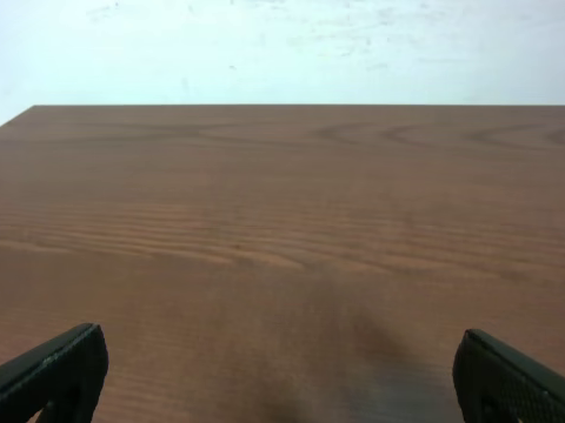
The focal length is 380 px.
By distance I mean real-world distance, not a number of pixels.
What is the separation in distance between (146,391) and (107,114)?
19.89 inches

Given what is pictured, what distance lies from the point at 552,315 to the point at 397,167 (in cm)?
21.8

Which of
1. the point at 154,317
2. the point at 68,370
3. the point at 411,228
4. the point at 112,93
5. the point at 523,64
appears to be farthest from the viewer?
the point at 112,93

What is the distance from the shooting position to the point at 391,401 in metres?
0.235

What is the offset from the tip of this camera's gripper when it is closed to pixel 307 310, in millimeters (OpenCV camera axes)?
(21, 42, 196)

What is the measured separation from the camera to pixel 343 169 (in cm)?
44.7

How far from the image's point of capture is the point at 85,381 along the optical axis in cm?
8.6

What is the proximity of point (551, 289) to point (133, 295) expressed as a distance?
331 millimetres

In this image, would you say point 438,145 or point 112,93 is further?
point 112,93

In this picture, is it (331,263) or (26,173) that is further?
(26,173)

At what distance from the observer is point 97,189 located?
44.1cm

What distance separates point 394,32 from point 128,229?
451 millimetres

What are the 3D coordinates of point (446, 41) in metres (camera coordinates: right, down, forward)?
(0.235, -0.244, 0.546)

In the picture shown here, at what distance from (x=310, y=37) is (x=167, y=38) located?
22.0cm

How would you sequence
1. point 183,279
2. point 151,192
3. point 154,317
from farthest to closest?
point 151,192 > point 183,279 > point 154,317

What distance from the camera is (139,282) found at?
32.3 centimetres

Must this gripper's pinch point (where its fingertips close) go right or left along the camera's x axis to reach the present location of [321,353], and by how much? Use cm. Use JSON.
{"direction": "right", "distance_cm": 2.9}

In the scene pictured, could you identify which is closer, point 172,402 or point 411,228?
point 172,402

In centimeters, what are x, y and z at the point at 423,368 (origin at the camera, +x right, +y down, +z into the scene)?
(9.2, 10.3, 25.0)

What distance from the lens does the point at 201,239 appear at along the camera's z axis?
0.363 m

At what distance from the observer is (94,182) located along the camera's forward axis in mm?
453

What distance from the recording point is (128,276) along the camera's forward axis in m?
0.329

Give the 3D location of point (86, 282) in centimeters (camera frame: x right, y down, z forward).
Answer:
(-16.9, 6.2, 32.7)

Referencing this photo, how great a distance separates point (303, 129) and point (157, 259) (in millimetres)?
284

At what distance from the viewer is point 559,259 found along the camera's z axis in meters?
0.320

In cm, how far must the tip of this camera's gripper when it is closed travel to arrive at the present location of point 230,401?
17.1

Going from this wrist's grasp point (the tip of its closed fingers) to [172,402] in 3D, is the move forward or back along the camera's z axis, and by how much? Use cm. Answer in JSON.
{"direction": "forward", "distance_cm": 14.6}
